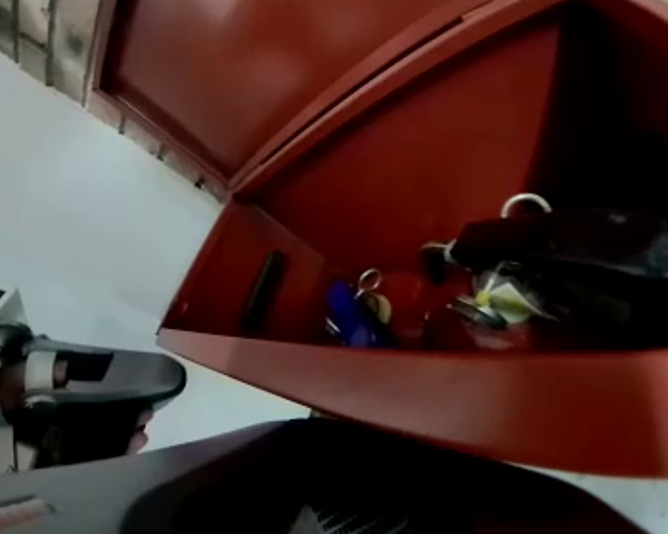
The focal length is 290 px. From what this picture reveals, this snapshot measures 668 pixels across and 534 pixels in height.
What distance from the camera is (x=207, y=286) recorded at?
0.876 ft

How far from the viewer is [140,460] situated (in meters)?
0.057

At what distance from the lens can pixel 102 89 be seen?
0.222 m

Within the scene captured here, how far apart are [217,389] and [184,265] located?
289 millimetres

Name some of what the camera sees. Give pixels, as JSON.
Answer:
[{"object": "red fire extinguisher box", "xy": [544, 379]}]

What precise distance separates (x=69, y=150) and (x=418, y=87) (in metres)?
0.379

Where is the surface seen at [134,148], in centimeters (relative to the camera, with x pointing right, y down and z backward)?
(-25.1, -15.5, -30.5)

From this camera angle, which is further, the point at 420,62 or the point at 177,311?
the point at 177,311

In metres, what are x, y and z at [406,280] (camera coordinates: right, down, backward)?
(0.074, 0.013, -0.289)

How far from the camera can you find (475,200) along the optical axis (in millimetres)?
230

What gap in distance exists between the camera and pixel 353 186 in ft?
0.855

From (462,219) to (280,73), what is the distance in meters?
0.196

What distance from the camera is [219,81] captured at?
21.1 centimetres

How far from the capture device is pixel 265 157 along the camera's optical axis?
26.0cm

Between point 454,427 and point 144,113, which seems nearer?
point 454,427

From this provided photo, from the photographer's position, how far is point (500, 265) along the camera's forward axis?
0.423 ft

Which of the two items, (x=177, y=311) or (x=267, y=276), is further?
(x=267, y=276)

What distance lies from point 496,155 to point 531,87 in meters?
0.056
